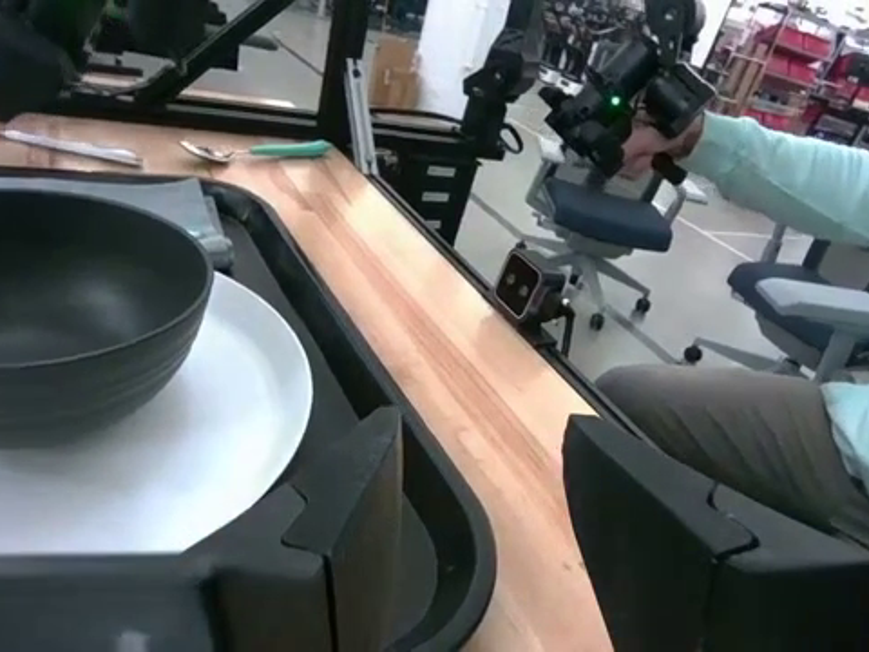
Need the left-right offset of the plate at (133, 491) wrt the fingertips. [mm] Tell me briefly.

Best guess: 144 mm left.

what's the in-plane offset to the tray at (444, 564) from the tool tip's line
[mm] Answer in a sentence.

Go 4 mm left and 144 mm down.

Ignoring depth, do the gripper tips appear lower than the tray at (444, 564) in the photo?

No.

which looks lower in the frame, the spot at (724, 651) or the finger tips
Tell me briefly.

In the frame, the spot at (724, 651) appears lower than the finger tips.

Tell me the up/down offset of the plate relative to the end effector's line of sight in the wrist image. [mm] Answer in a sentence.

Go 101 mm down.

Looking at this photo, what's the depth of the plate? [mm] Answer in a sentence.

The plate sits about 261 mm away.

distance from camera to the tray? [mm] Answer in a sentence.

It's about 279 mm away.

